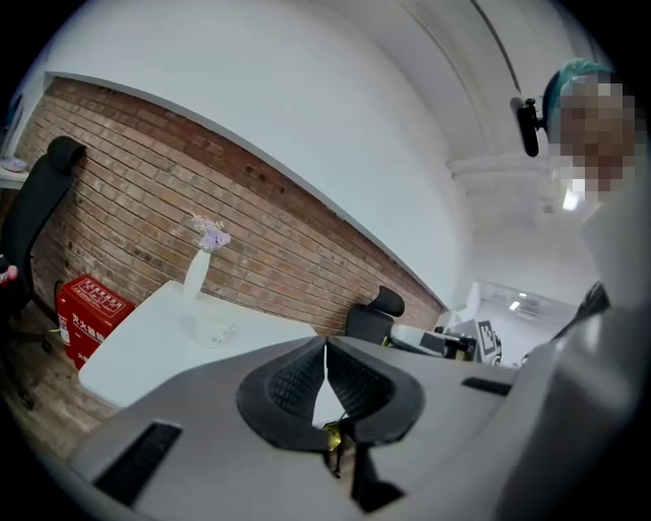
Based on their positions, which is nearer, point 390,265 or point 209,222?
point 209,222

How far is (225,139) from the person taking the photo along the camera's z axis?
556 mm

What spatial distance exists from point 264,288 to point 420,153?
64.95 inches

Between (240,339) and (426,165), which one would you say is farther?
(426,165)

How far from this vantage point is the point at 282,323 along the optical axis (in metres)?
0.81

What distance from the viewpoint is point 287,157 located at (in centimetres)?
59.3

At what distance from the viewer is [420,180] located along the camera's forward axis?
1116 millimetres

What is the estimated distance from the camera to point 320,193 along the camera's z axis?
2.382ft

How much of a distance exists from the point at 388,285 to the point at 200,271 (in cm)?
134.5

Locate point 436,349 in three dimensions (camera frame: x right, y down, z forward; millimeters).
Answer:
(144, 115, 157)

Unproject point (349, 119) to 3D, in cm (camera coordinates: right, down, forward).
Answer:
(13.9, -81.5, 69.8)

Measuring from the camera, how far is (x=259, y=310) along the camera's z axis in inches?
31.34

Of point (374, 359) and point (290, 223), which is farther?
point (290, 223)

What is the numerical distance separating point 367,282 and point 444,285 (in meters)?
1.42

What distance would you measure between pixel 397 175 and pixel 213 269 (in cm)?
127.4

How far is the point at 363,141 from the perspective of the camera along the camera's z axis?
77.1 centimetres

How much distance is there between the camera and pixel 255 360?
6.7 centimetres
